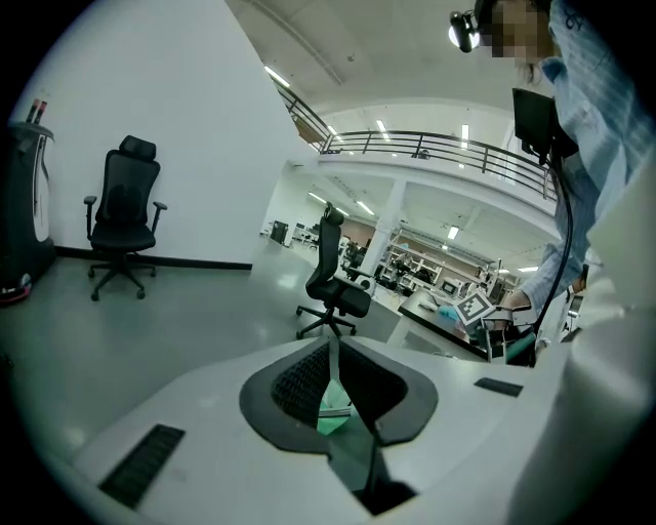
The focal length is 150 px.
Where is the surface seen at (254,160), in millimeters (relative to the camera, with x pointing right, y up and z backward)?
(-878, 1186, -1499)

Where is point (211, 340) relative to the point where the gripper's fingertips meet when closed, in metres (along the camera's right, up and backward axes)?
(-0.798, -0.469, -0.706)

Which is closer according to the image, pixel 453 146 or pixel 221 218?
pixel 221 218

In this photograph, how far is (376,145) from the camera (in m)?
3.021

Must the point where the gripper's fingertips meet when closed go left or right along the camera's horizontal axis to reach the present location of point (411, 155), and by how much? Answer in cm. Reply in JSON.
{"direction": "right", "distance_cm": 165.1}

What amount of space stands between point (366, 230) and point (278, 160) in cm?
399.0

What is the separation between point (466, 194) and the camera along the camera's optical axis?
1928mm

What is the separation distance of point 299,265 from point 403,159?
3072 millimetres

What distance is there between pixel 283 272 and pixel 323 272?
5.110 ft

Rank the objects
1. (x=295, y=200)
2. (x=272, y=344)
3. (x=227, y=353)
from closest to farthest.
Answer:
(x=227, y=353), (x=272, y=344), (x=295, y=200)

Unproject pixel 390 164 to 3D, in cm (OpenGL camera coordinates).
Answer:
(117.7, 194.4, -265.7)

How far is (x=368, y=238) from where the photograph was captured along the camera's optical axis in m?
5.179

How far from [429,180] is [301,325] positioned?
118.41 inches

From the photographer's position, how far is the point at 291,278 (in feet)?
8.208

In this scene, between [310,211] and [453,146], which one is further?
[310,211]

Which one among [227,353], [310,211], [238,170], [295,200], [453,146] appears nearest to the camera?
[227,353]

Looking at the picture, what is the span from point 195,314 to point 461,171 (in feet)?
12.704

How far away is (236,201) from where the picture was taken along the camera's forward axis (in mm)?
1567

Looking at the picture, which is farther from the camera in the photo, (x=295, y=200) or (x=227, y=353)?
(x=295, y=200)

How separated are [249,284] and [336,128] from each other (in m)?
7.272

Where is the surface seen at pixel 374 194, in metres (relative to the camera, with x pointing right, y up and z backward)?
(1.282, 1.987, -4.195)

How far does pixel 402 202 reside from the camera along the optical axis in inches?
104.82

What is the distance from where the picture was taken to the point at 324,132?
3.546m

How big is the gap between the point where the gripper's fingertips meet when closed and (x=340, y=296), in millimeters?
1051

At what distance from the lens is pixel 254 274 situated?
205.0 centimetres

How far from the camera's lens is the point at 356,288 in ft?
3.539

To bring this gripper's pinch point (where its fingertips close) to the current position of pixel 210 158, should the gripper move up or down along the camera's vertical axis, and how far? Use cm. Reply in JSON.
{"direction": "up", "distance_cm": 110.2}
